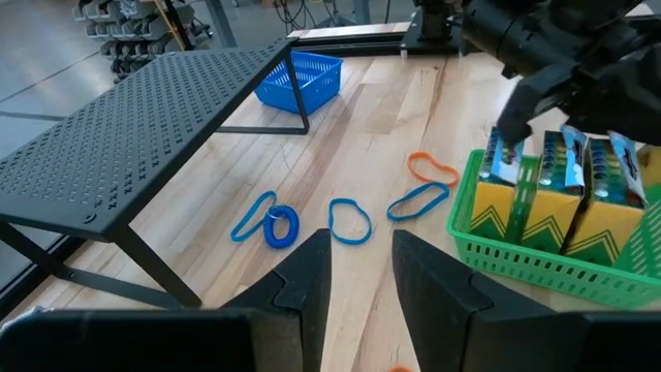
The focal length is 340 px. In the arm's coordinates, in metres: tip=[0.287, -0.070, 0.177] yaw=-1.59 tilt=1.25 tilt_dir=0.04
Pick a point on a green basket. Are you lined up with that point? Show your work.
Green basket: pixel (623, 285)
Spot straight below the gripper: below the image
Gap right in the image ≈ 0.167 m
Gap up in the image ≈ 0.063 m
Image right, in the arm's axes = (cos(yaw), sin(yaw)) = (cos(-1.59), sin(-1.59)) = (-0.019, -1.000)
Image up, in the arm's axes = (-sin(yaw), cos(yaw)) = (1.000, -0.019)
Move = gap right × image right + gap up × image up = 0.167 × (-0.019, -1.000) + 0.063 × (1.000, -0.019) = (0.060, -0.168) m
New position = tip + move = (0.287, -0.070) + (0.060, -0.168) = (0.347, -0.238) m
Distance to move = √(0.060² + (-0.168)²) = 0.178 m
Lined up (within 0.02 m)? 0.178 ≥ 0.02, so no
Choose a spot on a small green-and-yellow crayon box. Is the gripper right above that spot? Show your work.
Small green-and-yellow crayon box: pixel (501, 161)
Spot straight below the gripper: below the image
Gap right in the image ≈ 0.103 m
Gap up in the image ≈ 0.134 m
Image right, in the arm's axes = (cos(yaw), sin(yaw)) = (cos(-1.59), sin(-1.59)) = (-0.019, -1.000)
Image up, in the arm's axes = (-sin(yaw), cos(yaw)) = (1.000, -0.019)
Move = gap right × image right + gap up × image up = 0.103 × (-0.019, -1.000) + 0.134 × (1.000, -0.019) = (0.132, -0.106) m
New position = tip + move = (0.287, -0.070) + (0.132, -0.106) = (0.419, -0.176) m
Distance to move = √(0.132² + (-0.106)²) = 0.169 m
Lined up (within 0.02 m)? 0.169 ≥ 0.02, so no
